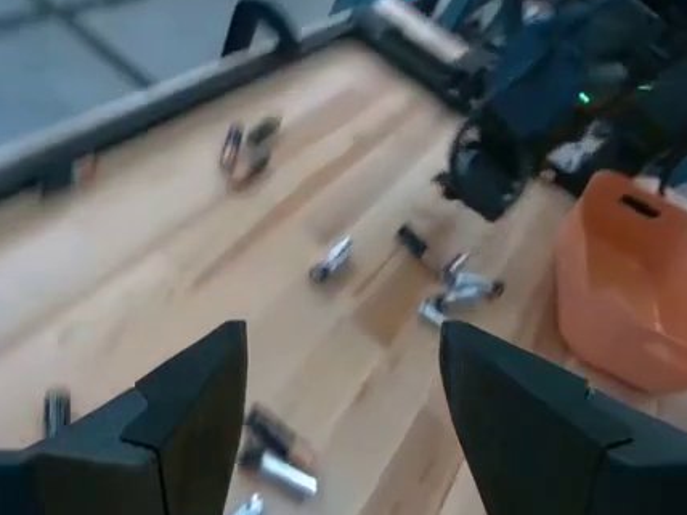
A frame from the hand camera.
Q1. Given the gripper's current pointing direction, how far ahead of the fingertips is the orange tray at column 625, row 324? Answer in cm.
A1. ~27.6 cm

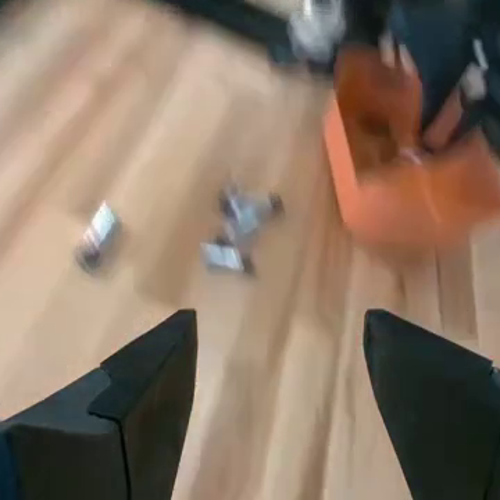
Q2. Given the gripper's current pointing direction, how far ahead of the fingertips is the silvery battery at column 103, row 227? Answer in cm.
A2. ~24.8 cm

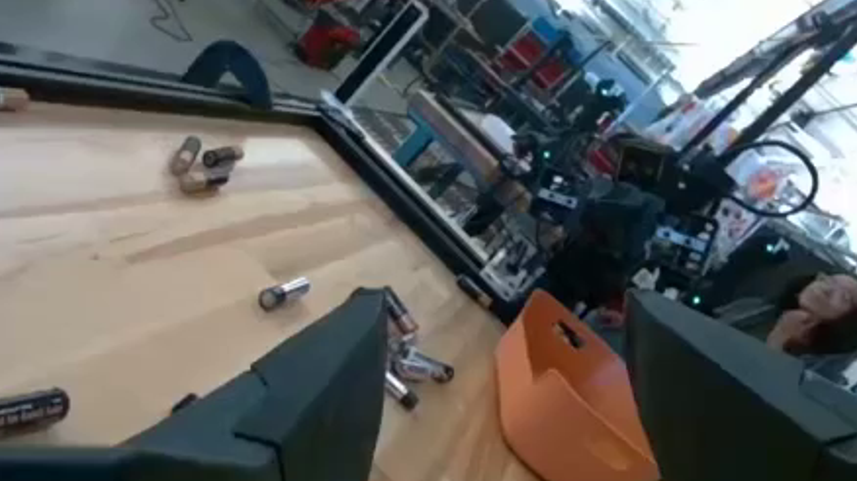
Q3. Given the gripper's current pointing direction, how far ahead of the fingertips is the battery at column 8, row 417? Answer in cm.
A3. ~9.6 cm

